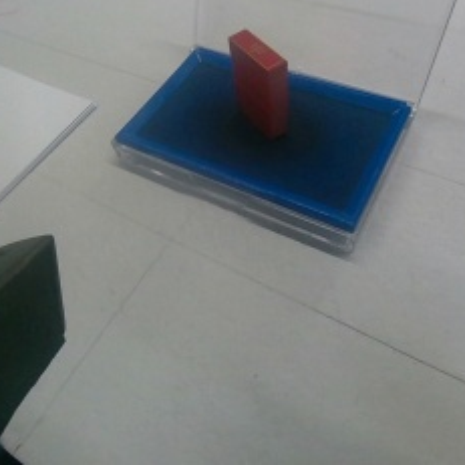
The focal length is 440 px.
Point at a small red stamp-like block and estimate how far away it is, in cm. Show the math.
Location: (260, 65)
Opposite edges: (256, 37), (269, 137)
Apparent size = sqrt((269 - 256)^2 + (137 - 37)^2) = 101 px
Physical size ≈ 4.6 cm
Depth = focal length * physical size / apparent size = 440 * 4.6 / 101 = 20.0 cm
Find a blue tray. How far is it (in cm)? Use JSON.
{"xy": [313, 170], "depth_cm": 20.5}
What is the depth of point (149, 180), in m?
0.23
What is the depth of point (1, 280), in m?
0.07
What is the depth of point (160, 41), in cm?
30.0
